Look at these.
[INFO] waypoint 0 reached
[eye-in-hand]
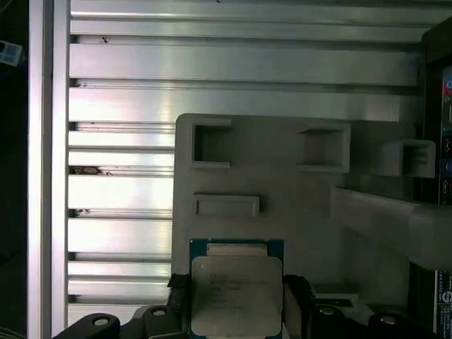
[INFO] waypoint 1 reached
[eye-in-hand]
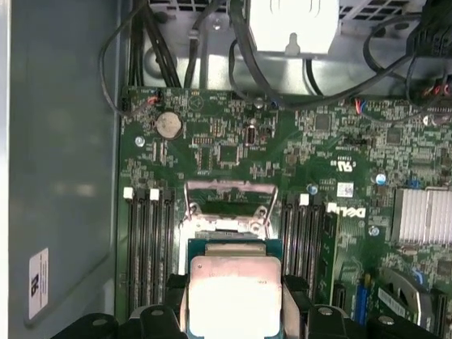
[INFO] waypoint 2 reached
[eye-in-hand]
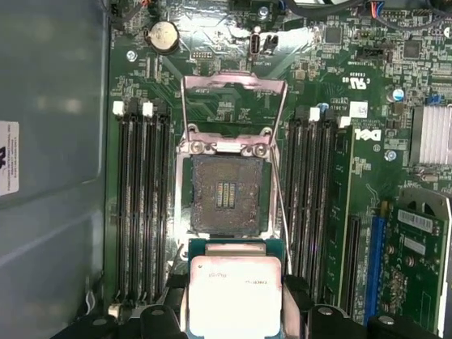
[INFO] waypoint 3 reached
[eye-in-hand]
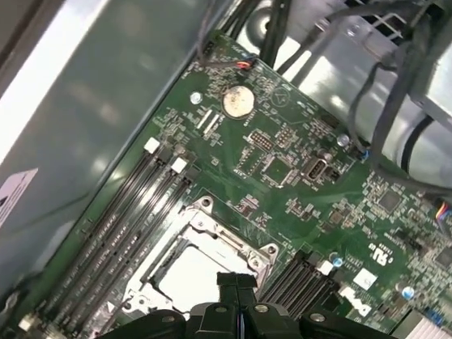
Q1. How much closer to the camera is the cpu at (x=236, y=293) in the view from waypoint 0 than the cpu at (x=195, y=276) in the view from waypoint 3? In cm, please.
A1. 7.4 cm

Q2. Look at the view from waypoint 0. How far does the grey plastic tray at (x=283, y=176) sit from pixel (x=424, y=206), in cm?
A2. about 13.2 cm

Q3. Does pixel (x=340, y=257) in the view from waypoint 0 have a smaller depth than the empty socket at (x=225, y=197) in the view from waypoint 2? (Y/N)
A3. N

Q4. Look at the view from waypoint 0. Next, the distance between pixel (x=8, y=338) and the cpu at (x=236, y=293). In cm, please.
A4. about 133.8 cm

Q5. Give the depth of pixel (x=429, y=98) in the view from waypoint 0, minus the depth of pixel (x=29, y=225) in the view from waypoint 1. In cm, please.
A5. 13.4 cm

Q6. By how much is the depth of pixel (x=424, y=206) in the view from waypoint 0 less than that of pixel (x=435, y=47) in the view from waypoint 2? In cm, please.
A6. 7.1 cm

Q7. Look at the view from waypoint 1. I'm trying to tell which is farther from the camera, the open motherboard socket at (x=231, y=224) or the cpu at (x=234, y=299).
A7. the open motherboard socket

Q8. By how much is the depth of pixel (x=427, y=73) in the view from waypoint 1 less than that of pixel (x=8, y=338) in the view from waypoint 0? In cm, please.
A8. 83.8 cm

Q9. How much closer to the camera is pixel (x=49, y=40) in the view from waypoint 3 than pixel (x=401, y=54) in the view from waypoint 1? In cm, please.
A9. 20.9 cm

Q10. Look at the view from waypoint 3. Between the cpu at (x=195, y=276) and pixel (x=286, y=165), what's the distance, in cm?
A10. about 9.9 cm

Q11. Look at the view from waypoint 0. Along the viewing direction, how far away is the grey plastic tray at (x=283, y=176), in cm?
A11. about 28.7 cm

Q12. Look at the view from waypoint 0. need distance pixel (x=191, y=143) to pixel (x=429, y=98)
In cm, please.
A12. about 21.0 cm

